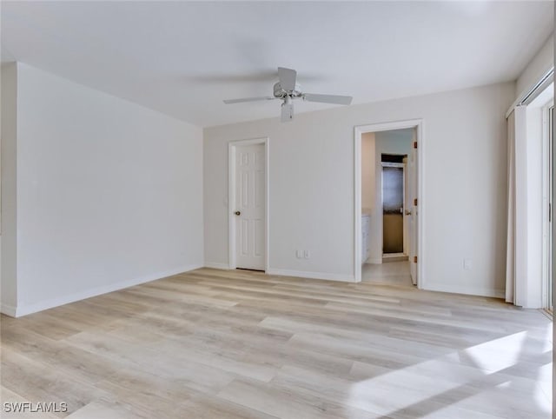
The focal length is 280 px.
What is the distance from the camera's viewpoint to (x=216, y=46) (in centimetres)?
247

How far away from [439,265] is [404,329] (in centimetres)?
152

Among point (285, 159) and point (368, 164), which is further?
point (368, 164)

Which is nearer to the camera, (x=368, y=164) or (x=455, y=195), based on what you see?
(x=455, y=195)

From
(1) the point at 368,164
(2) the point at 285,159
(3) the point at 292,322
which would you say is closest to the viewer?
(3) the point at 292,322

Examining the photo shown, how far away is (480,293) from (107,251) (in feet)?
15.4

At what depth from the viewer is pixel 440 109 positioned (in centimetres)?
354

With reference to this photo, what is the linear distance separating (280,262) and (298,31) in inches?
126

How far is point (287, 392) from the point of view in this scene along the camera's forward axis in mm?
1628

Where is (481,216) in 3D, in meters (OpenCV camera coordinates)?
(2.47, 0.08, 3.38)

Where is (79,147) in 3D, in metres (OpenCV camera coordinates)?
(-2.35, -0.73, 3.29)

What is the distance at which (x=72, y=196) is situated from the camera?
3.23 m

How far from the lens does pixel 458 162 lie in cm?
347

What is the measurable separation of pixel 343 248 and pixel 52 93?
4.02m

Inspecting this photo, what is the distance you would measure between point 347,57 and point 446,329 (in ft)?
8.67

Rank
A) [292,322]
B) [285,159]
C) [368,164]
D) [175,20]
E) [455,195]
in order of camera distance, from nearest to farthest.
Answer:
[175,20], [292,322], [455,195], [285,159], [368,164]

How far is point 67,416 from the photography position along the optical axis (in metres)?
1.45

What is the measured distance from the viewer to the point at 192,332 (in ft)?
7.94

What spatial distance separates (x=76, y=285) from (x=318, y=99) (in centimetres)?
347

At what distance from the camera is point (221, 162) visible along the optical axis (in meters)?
5.00

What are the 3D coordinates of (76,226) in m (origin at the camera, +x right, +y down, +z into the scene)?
(-2.36, 0.20, 3.27)

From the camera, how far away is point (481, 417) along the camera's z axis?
4.67 feet

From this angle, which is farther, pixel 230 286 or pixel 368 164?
pixel 368 164
